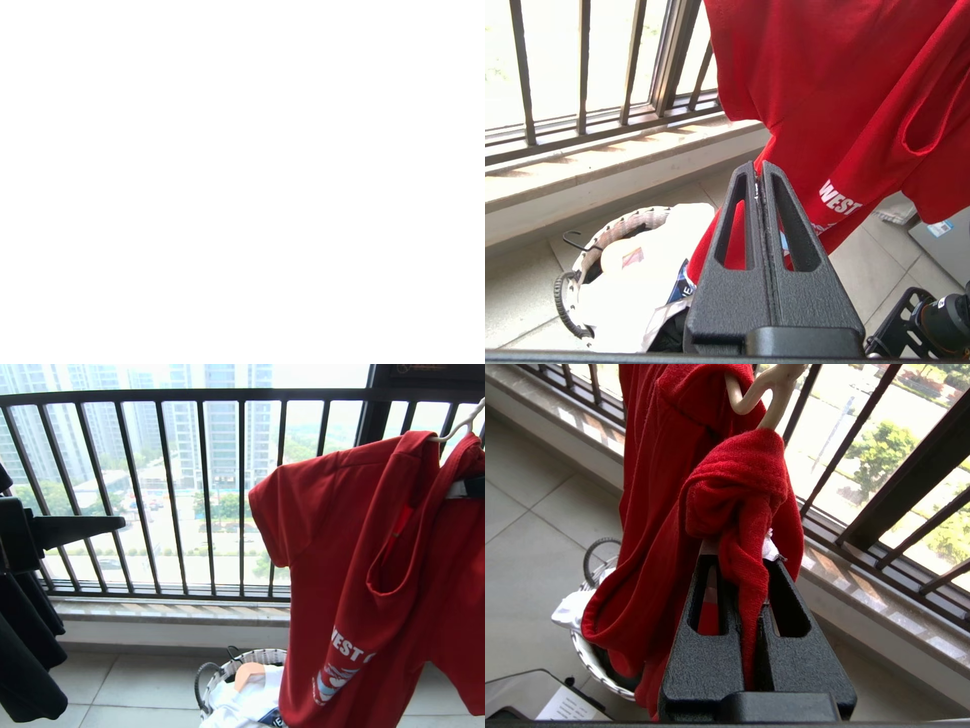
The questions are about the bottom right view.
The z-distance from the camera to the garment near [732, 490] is 10.8 cm.
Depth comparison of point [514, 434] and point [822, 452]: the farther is point [514, 434].
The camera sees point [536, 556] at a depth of 110.6 cm.
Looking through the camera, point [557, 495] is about 124.2 cm away.
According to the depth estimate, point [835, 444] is 78.7 cm from the camera.
